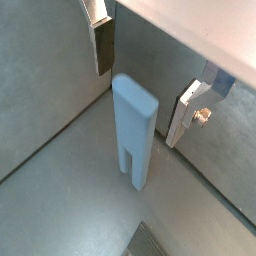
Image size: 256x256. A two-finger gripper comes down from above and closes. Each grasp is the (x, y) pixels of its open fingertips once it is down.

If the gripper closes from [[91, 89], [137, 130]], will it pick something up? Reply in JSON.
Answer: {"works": false, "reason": "finger_hits_object"}

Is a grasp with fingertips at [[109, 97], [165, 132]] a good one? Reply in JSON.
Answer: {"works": true}

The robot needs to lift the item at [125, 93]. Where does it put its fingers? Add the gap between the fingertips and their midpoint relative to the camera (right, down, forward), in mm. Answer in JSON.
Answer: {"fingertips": [[108, 95], [161, 146]], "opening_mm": 81, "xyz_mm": [9, -9, 180]}

